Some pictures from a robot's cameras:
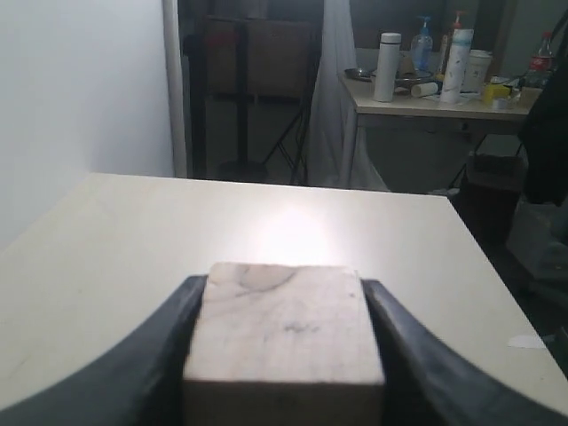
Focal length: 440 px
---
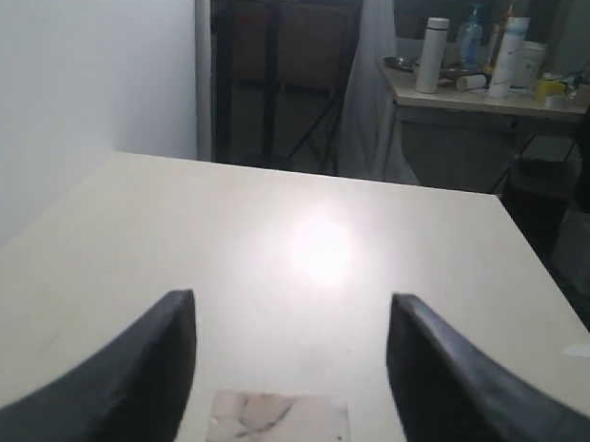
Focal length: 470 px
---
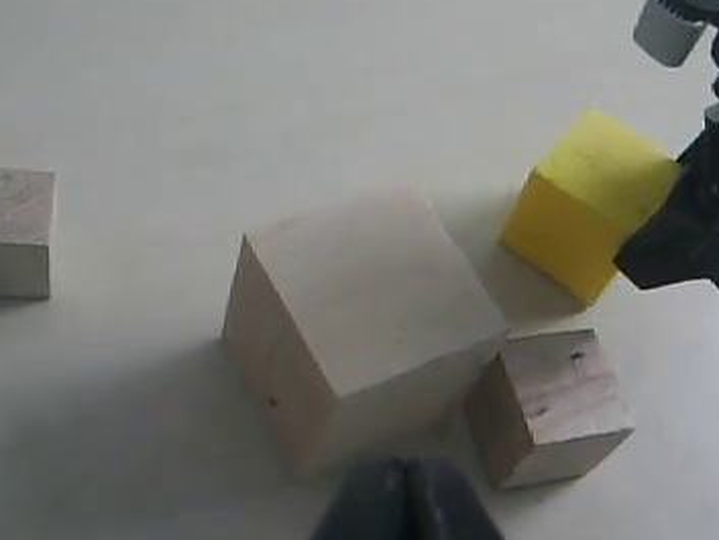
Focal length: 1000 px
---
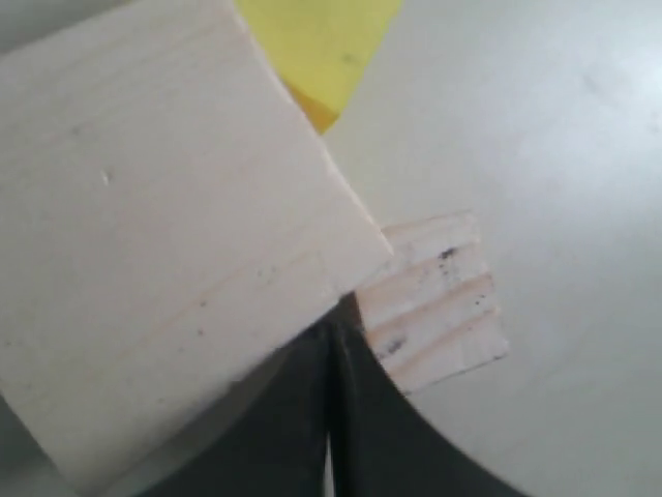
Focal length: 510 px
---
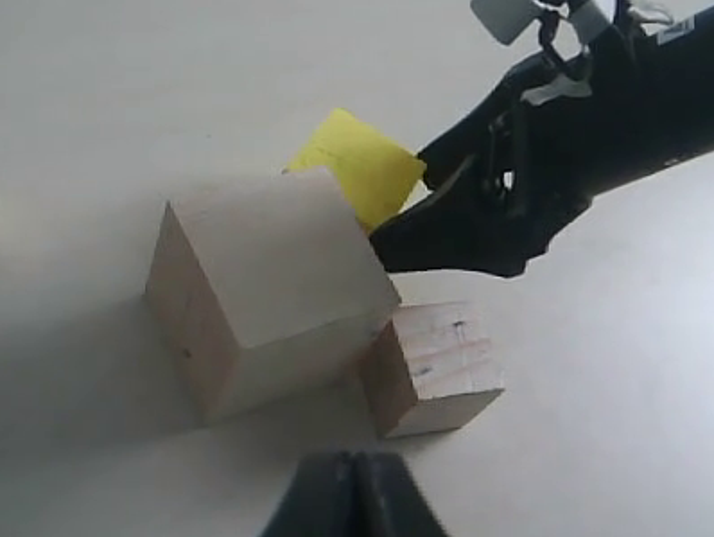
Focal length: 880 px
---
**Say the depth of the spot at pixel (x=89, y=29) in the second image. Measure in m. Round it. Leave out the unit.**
0.7

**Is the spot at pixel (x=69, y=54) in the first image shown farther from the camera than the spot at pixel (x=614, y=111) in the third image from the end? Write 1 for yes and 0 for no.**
1

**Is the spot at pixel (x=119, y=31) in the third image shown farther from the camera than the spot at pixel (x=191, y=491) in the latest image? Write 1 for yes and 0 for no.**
1

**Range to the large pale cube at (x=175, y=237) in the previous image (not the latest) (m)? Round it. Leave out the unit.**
0.1

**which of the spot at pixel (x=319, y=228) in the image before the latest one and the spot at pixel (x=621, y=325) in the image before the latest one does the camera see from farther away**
spot at pixel (x=621, y=325) in the image before the latest one

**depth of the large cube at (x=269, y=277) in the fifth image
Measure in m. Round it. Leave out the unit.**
0.4

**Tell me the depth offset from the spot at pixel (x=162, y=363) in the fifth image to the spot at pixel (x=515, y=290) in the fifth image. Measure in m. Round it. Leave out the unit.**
0.1

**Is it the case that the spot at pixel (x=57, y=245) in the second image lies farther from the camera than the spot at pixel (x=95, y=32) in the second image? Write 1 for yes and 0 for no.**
0

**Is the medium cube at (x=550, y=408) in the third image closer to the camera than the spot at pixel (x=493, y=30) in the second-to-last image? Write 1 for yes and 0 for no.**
0

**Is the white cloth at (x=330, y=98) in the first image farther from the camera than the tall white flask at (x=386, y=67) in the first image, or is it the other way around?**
white cloth

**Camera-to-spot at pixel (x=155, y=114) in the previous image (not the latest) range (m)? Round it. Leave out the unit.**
0.1

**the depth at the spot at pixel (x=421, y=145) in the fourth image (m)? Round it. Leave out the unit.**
0.2

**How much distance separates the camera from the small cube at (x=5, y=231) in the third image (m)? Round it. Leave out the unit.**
0.4

